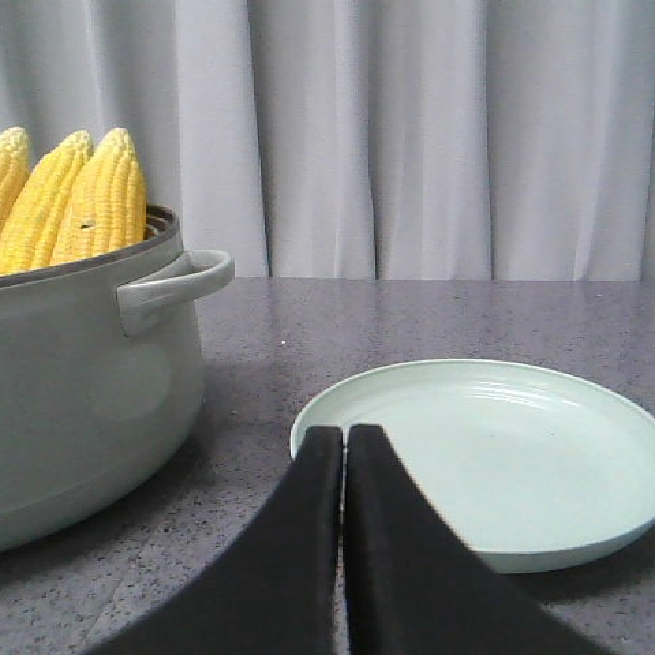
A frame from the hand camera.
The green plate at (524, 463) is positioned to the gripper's right.
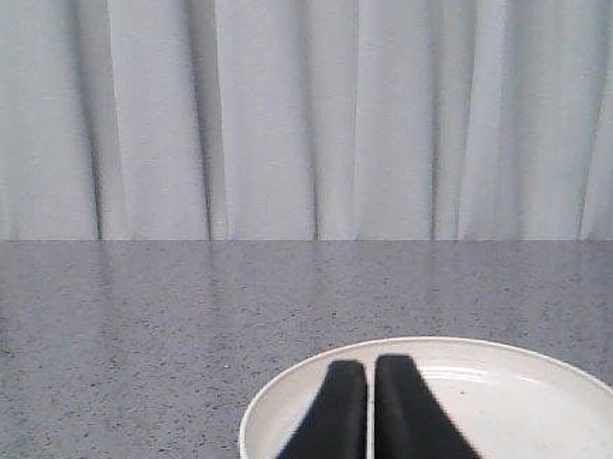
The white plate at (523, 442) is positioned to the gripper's right.
